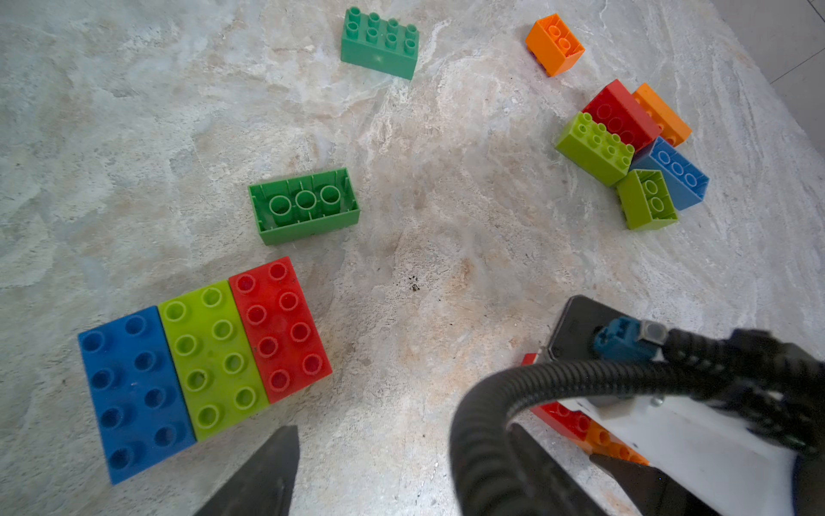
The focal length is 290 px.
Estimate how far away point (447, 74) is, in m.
0.27
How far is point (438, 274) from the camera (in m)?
0.21
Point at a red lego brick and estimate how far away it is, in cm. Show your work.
Location: (280, 326)
Edges: (257, 267), (302, 388)
Span in the image = sqrt((302 - 257)^2 + (388 - 267)^2) = 129 px
True span: about 6.1 cm
Depth = focal length * true span / span in the image = 290 * 6.1 / 129 = 13.7 cm
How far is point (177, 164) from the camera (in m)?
0.19
